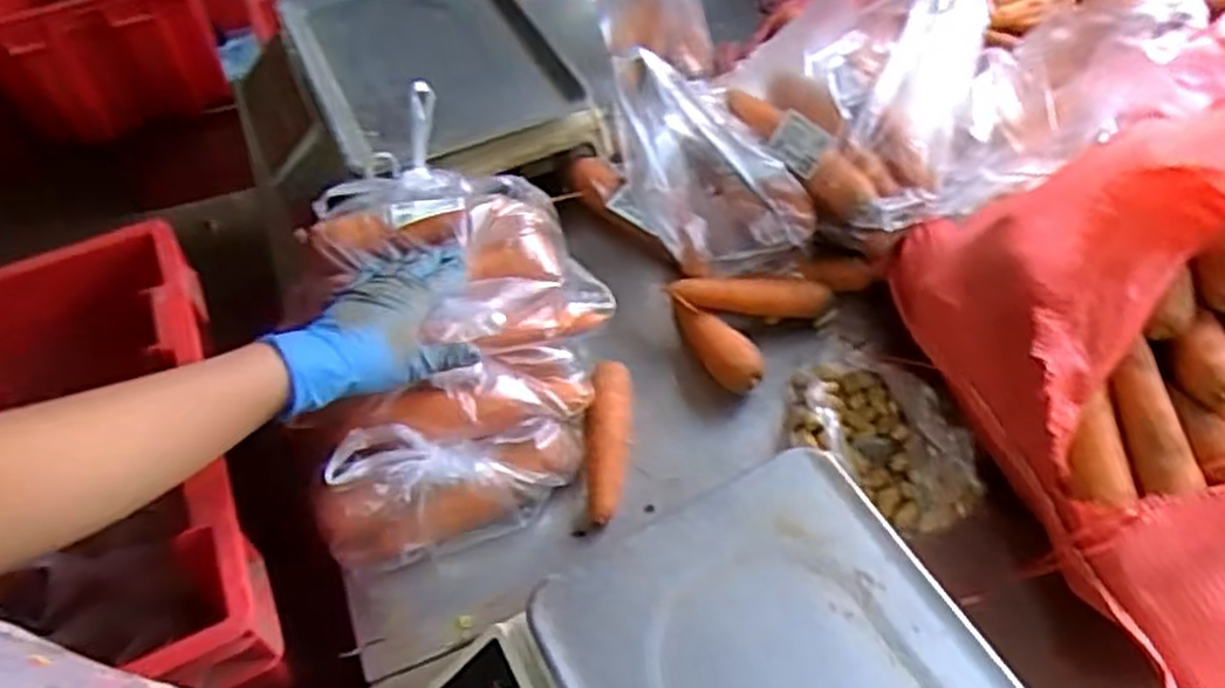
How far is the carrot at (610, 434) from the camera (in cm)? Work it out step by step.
Edges: (605, 361), (605, 525)
Actual size ~ 13.2 cm
Size in pixels = 525 - 361 = 164 px
Focal length ~ 850 px
Depth = focal length * actual size / size in pixels = 850 * 13.2 / 164 = 68.4 cm
